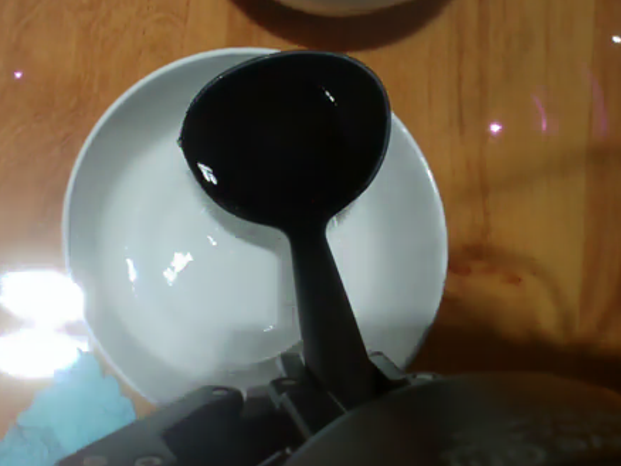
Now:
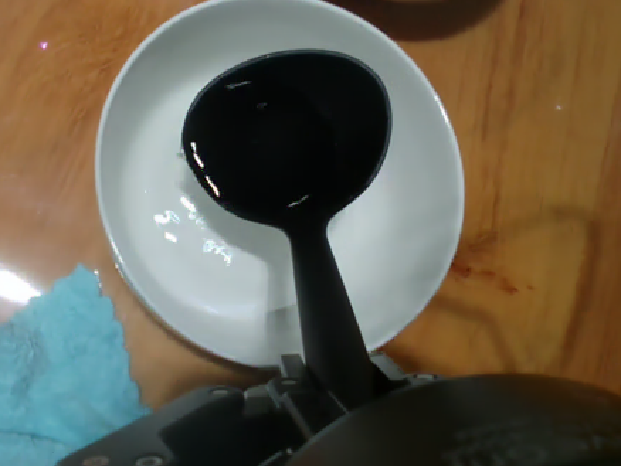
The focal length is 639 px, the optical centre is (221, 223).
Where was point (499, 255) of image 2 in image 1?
[499, 249]
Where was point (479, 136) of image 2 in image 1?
[457, 131]
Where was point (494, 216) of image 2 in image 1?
[486, 209]
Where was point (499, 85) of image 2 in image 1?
[468, 74]
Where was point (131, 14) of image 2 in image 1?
[82, 82]
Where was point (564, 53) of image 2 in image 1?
[530, 26]
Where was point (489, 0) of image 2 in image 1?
out of view
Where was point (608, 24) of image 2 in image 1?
out of view
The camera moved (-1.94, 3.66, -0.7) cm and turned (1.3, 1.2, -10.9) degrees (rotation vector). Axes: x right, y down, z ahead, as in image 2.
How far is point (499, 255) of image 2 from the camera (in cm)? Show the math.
In image 1: (499, 249)
Lens distortion: small
Without the rotation = (499, 249) rotated by (-1.3, -1.2, 10.9) degrees = (473, 314)
Disparity in y = 314 - 255 = 59 px
Pixels from centre = 314 - 223 = 91 px
Depth = (focal length * move down - pixels from centre * move ahead) / disparity = (639 * 3.66 - 91 * (-0.7)) / 59 = (2338.74 - (-63.7)) / 59 = 2402.44 / 59 = 40.7 cm
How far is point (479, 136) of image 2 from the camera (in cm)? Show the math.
In image 1: (457, 131)
Lens distortion: small
Without the rotation = (457, 131) rotated by (-1.3, -1.2, 10.9) degrees = (453, 191)
Disparity in y = 191 - 136 = 55 px
Pixels from centre = 191 - 223 = -32 px
Depth = (focal length * move down - pixels from centre * move ahead) / disparity = (639 * 3.66 - (-32) * (-0.7)) / 55 = (2338.74 - 22.4) / 55 = 2316.34 / 55 = 42.1 cm
